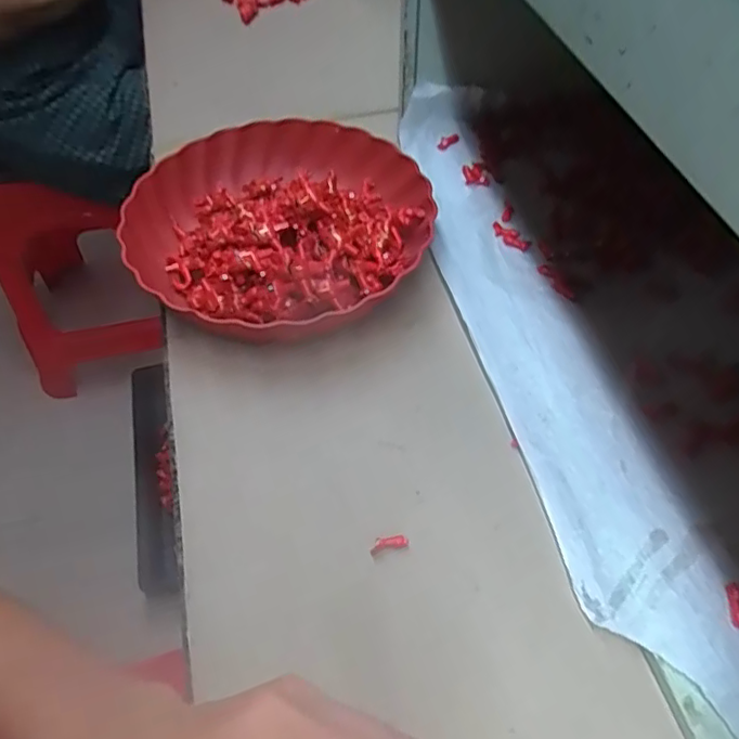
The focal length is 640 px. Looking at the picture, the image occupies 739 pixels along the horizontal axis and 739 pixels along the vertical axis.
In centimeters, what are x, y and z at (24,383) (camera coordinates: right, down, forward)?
(-75.7, 3.0, 140.4)

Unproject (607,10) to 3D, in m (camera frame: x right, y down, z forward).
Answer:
(0.098, -0.148, 0.264)

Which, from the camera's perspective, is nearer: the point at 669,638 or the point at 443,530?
the point at 669,638

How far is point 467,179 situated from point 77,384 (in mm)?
1046

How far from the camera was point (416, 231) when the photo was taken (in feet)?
1.713

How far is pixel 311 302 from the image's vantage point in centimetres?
46.4

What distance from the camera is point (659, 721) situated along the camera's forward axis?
1.087ft

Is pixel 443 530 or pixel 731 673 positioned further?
pixel 443 530

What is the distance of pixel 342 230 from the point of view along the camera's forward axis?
18.19 inches

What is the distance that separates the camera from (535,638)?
1.175 feet

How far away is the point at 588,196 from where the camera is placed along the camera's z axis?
0.531 metres

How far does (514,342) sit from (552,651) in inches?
8.00

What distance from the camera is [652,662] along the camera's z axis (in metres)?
0.344

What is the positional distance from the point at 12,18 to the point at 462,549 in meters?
0.758

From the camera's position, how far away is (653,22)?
9.56 inches

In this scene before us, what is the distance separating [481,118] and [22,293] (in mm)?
978

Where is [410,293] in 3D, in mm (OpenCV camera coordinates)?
(32, -59, 496)

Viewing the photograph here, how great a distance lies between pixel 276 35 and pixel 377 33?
18.4 centimetres

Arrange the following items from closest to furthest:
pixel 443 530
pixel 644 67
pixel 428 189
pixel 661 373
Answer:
pixel 644 67 → pixel 443 530 → pixel 661 373 → pixel 428 189

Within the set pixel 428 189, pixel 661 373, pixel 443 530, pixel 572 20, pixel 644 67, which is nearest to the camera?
pixel 644 67

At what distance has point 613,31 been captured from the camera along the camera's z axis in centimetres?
26.3

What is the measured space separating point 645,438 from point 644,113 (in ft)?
0.746

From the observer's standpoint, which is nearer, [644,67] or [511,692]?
[644,67]
